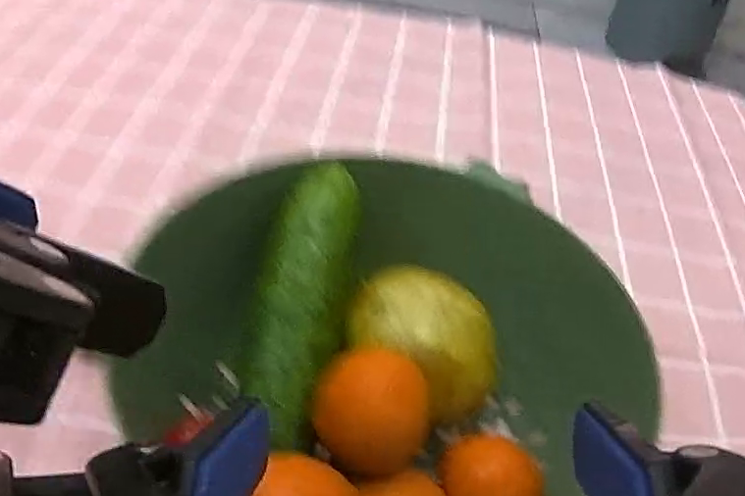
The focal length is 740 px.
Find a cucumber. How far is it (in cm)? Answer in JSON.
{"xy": [303, 293], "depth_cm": 27.4}
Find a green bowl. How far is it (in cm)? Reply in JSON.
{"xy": [589, 305], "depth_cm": 29.5}
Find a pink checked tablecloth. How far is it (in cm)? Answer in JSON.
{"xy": [138, 70], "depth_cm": 48.0}
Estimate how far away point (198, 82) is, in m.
0.48
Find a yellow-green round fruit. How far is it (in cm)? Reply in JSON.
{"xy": [428, 322], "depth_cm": 28.0}
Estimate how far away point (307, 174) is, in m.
0.30
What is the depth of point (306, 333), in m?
0.27
